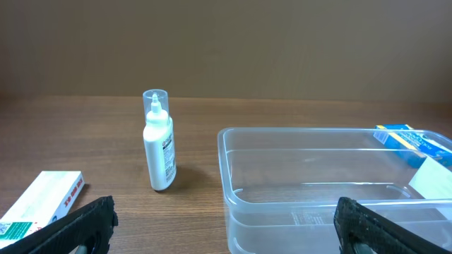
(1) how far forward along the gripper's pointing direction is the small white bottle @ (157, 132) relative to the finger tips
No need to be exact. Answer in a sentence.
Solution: Ignoring sideways offset, the small white bottle @ (157, 132) is ahead of the fingertips along the gripper's axis by 18 centimetres.
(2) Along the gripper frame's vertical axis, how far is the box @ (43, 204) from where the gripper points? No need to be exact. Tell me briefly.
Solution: You'd move 13 centimetres down.
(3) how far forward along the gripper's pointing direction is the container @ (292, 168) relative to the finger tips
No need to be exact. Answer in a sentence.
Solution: Ignoring sideways offset, the container @ (292, 168) is ahead of the fingertips along the gripper's axis by 21 centimetres.
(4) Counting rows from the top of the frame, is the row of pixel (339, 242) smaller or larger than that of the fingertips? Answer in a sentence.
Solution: The row number is larger for pixel (339, 242).
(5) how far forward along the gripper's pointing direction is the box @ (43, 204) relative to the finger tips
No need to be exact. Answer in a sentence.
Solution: Ignoring sideways offset, the box @ (43, 204) is ahead of the fingertips along the gripper's axis by 13 centimetres.
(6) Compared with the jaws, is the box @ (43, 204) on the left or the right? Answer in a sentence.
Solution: Horizontally, the box @ (43, 204) is offset from the gripper to the left.
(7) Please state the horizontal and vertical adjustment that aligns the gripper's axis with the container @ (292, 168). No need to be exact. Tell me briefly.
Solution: Move 10 centimetres to the right and 13 centimetres down.
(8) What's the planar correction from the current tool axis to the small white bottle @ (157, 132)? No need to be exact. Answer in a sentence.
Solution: The gripper should go 9 centimetres to the left and 6 centimetres down.
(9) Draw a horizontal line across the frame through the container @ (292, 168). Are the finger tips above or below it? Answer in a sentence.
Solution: In the frame, the finger tips are below the container @ (292, 168).
